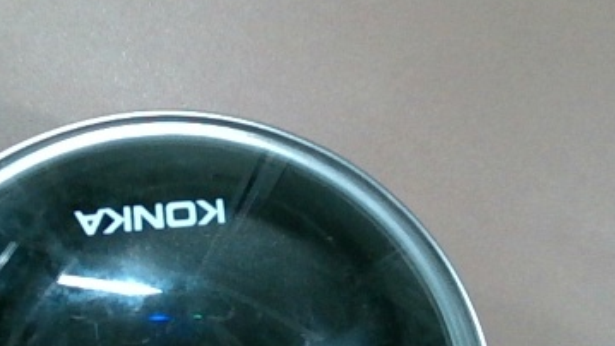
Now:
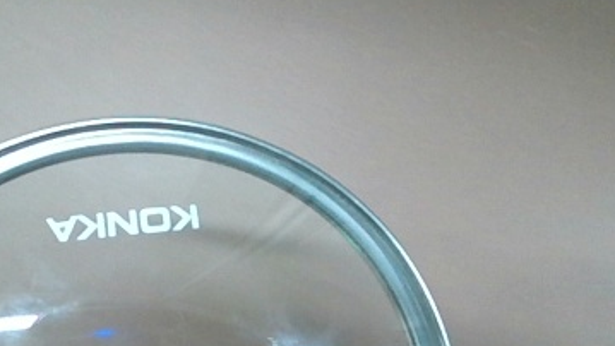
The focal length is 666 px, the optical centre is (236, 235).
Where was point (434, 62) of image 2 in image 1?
out of view
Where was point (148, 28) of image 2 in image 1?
out of view
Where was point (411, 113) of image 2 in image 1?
out of view
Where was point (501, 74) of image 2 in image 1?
out of view
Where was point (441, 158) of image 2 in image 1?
out of view
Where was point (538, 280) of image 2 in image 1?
out of view
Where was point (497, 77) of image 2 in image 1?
out of view
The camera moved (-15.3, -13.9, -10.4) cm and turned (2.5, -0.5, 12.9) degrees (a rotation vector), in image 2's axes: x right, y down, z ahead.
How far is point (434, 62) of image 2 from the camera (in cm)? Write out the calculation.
In image 1: out of view, so can't triangulate
Estimated depth ≈ 36.2 cm
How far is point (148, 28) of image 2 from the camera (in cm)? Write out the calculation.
In image 1: out of view, so can't triangulate
Estimated depth ≈ 35.4 cm
